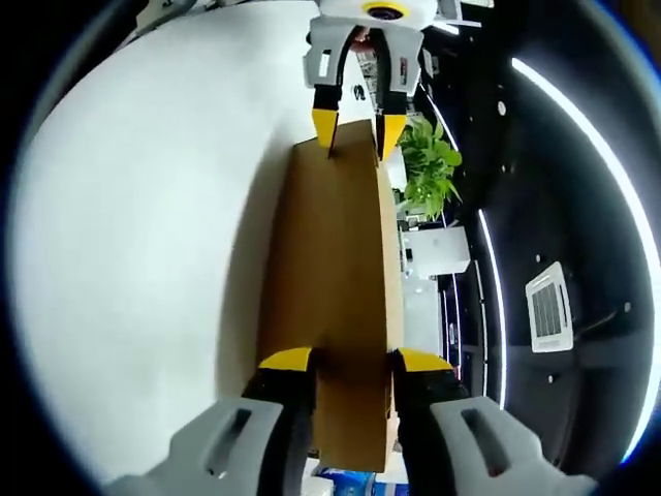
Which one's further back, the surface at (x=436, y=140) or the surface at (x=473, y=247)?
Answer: The surface at (x=473, y=247).
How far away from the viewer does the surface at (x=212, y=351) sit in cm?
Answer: 10 centimeters.
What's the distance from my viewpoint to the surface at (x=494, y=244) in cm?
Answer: 345 centimeters.
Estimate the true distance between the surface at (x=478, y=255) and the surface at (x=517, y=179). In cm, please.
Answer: 225 centimeters.
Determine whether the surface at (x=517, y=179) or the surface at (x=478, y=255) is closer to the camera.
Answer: The surface at (x=517, y=179).
